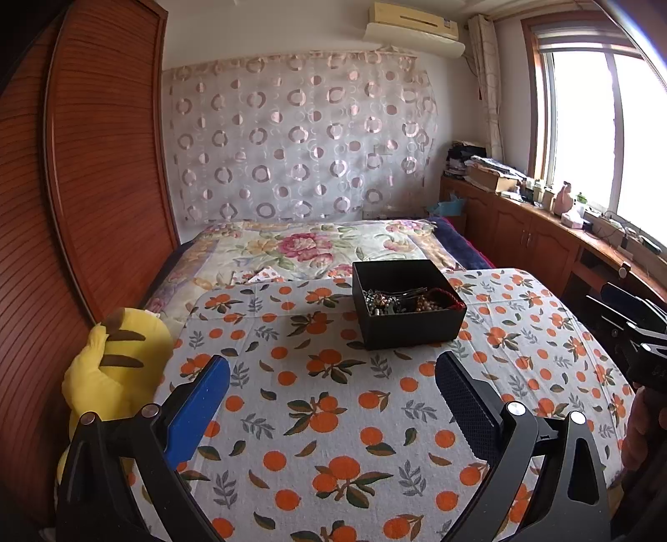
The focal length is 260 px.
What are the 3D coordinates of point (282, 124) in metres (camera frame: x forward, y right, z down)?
(1.737, -0.405, -1.273)

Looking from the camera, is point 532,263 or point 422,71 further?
point 422,71

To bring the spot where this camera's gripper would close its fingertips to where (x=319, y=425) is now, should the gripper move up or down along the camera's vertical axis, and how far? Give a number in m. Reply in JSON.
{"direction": "down", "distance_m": 0.104}

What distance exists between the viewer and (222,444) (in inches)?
7.81

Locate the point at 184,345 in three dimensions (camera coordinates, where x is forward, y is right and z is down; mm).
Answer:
(310, -209, 86)

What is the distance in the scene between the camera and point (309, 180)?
6.630ft

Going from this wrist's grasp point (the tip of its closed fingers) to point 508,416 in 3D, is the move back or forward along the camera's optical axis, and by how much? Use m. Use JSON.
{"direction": "back", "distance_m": 0.073}

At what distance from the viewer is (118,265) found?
68.8cm

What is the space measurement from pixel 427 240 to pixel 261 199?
1426 mm

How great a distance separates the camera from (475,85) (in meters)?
1.62

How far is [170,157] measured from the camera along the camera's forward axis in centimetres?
168.2

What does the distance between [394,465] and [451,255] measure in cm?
115.1

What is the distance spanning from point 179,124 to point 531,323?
2.46 metres

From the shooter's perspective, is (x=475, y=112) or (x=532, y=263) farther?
(x=475, y=112)

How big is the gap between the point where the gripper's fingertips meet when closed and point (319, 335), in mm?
206

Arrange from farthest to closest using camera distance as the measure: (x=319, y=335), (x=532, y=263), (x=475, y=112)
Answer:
(x=475, y=112) > (x=532, y=263) > (x=319, y=335)

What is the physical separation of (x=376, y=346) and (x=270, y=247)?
102.4 centimetres

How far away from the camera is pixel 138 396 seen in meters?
0.34

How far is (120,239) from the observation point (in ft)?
2.30

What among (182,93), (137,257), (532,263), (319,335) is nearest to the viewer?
(319,335)

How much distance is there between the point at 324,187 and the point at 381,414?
6.806 feet

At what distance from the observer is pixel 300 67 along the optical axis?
1.49 meters

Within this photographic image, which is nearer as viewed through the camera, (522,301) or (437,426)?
(437,426)

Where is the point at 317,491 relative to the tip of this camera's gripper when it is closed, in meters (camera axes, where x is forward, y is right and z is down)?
(0.035, -0.013, 0.142)

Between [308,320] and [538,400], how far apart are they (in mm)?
333

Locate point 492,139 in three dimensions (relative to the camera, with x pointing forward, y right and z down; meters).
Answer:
(1.612, 1.348, -1.225)

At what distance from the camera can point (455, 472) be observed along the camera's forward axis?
167 millimetres
